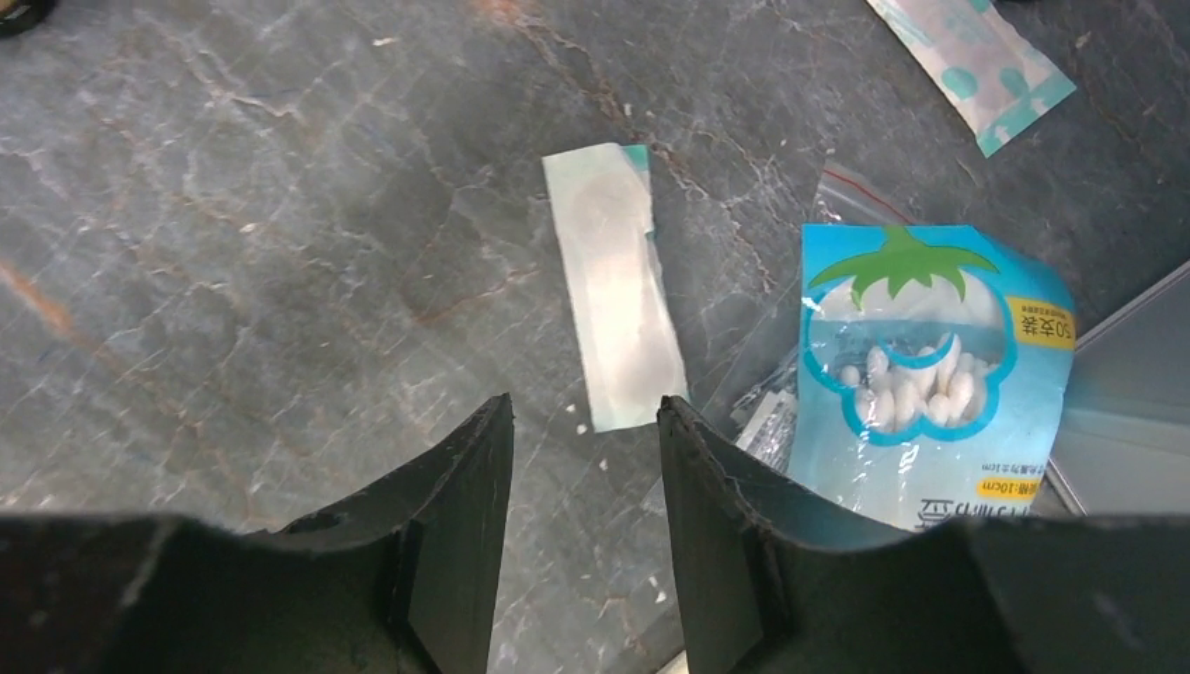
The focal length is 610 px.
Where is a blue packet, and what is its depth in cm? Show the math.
Pixel: (935, 315)
Edge pixels: (799, 369), (1064, 385)
Size in pixels = √((1064 - 799)² + (385 - 369)²) = 265 px
Actual size ≈ 7.4 cm
Depth = focal length × actual size / size in pixels = 610 × 7.4 / 265 = 17.0 cm
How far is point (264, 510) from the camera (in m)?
0.190
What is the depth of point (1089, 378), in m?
0.173
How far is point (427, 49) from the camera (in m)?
0.189
